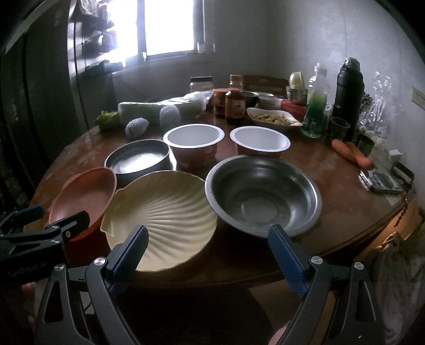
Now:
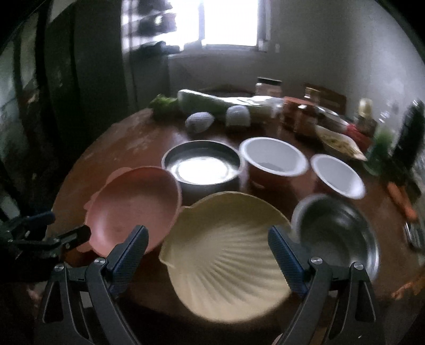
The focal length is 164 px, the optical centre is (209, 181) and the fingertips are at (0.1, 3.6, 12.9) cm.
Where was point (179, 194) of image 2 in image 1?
[115, 182]
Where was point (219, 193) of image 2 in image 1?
[146, 174]
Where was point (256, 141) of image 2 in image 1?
[178, 129]
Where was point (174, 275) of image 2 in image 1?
[111, 239]
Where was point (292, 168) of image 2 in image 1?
[209, 142]
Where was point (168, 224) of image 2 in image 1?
[107, 205]
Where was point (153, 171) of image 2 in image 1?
[97, 171]
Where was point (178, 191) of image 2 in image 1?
[115, 180]
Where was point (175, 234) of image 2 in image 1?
[113, 212]
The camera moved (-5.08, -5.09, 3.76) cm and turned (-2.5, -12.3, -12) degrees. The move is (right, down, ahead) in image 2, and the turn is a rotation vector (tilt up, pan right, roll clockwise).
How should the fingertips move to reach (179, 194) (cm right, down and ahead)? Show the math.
Same point in image 1: (115, 182)
Lens distortion: too large to triangulate
Depth ≈ 20.3 cm
Right of the camera = (x - centre x) * depth / focal length = (179 - 209) * 20.3 / 164 = -3.7 cm
Down from the camera = (y - centre y) * depth / focal length = (194 - 181) * 20.3 / 164 = 1.6 cm
From the fingertips = (right, down, depth) - fingertips = (-3.7, 1.6, 20.3) - (0.1, 3.6, 12.9) = (-3.8, -2.0, 7.4) cm
Is that point where the fingertips would close? no
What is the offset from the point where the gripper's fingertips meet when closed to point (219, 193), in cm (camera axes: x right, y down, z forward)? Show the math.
Same point in image 1: (146, 174)
Lens distortion: small
With the camera's turn undone = (146, 174) rotated by (2.5, 12.3, 12) degrees = (187, 159)
Shift in y = 159 - 193 = -34 px
Pixels from centre = 159 - 181 = -22 px
Depth = (focal length * move down - pixels from centre * move ahead) / shift = (164 * (-5.09) - (-22) * 3.76) / (-34) = (-834.76 - (-82.72)) / (-34) = -752.04 / (-34) = 22.1 cm
Right of the camera = (x - centre x) * depth / focal length = (219 - 209) * 22.1 / 164 = 1.3 cm
Down from the camera = (y - centre y) * depth / focal length = (193 - 181) * 22.1 / 164 = 1.6 cm
From the fingertips = (right, down, depth) - fingertips = (1.3, 1.6, 22.1) - (0.1, 3.6, 12.9) = (1.2, -2.0, 9.2) cm
Is that point where the fingertips would close? no
